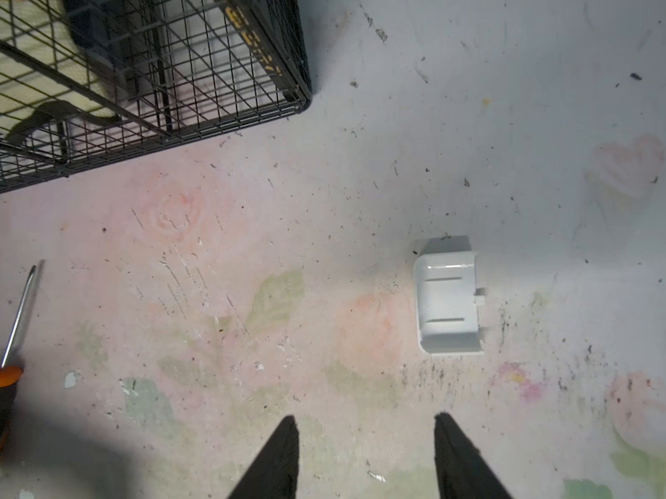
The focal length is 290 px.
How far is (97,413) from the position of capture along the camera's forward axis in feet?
0.734

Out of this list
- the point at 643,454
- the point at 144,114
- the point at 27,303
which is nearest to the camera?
the point at 643,454

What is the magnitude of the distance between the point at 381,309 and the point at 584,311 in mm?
116

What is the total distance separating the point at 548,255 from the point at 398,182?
0.316 feet

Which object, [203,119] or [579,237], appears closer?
[579,237]

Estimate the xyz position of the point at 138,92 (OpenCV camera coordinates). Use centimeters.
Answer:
(-12.9, -9.9, 21.7)

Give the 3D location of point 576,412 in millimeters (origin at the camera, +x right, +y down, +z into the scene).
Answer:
(141, 88, 150)

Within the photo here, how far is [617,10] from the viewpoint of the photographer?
154 millimetres

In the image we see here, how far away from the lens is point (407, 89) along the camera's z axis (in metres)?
0.179

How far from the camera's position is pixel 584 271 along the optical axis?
152 mm

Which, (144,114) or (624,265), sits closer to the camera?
(624,265)

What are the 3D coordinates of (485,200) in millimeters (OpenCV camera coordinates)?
(91, -27, 166)

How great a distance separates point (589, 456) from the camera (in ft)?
0.483

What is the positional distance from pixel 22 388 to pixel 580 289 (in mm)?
392

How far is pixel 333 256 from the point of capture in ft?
0.612

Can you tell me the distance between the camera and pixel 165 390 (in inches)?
8.33

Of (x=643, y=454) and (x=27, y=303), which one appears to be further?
(x=27, y=303)

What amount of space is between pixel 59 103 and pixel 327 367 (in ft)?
0.691

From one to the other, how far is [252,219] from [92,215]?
0.122 metres

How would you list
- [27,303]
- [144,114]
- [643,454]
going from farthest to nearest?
[27,303] > [144,114] > [643,454]

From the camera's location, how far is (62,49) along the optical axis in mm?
163

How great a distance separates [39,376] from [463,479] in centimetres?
30.5

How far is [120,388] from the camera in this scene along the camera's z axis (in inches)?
8.65
